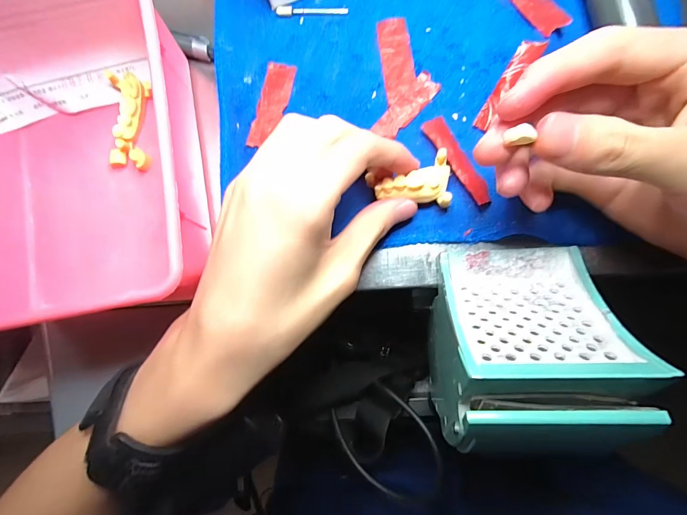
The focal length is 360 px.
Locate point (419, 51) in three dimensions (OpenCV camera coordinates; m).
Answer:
(0.048, -0.130, 0.230)

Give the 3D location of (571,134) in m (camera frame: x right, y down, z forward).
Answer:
(0.084, -0.045, 0.134)

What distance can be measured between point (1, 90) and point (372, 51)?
0.826 ft

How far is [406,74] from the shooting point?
229 mm

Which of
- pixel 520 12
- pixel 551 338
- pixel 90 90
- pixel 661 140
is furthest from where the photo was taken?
pixel 90 90

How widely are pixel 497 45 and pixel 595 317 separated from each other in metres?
0.169

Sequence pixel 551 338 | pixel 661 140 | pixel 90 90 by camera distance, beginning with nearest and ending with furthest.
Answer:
pixel 661 140 → pixel 551 338 → pixel 90 90

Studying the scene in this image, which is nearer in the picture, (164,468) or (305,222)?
(305,222)

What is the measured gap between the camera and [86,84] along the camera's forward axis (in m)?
0.248

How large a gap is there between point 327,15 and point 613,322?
0.245 m

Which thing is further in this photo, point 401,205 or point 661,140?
point 401,205

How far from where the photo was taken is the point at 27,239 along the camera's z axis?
24.9cm

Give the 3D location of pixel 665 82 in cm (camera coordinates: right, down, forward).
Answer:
(12.5, -6.8, 14.1)

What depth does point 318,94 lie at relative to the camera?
23.6 centimetres

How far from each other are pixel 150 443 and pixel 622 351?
0.707 feet

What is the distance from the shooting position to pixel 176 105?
225mm

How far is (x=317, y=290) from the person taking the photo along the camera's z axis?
17.2 cm

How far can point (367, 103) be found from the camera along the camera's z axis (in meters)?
0.231

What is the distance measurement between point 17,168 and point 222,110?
15.2 centimetres

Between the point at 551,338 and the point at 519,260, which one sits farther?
the point at 519,260

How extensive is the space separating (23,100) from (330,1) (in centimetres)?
22.2

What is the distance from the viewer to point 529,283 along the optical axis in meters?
0.198

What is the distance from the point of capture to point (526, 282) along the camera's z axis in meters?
0.199
